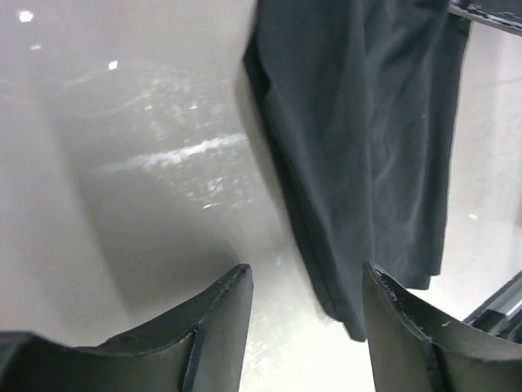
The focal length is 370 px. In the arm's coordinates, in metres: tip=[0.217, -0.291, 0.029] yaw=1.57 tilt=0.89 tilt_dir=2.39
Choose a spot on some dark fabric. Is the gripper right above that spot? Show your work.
Dark fabric: at (355, 78)
Spot straight below the gripper: (280, 259)
Offset right in the picture ≈ 0.035 m
Offset up in the picture ≈ 0.077 m
Picture right, in the arm's axes = (cos(yaw), sin(yaw)) = (cos(1.57), sin(1.57)) = (0.001, 1.000)
Picture up, in the arm's axes = (-sin(yaw), cos(yaw)) = (-1.000, 0.001)
Move = offset right × picture right + offset up × picture up = 0.035 × (0.001, 1.000) + 0.077 × (-1.000, 0.001) = (-0.077, 0.035) m
New position = tip + move = (0.217, -0.291) + (-0.077, 0.035) = (0.140, -0.256) m
Length of the move = √((-0.077)² + 0.035²) = 0.085 m
Lined up (within 0.02 m)? 0.085 ≥ 0.02, so no
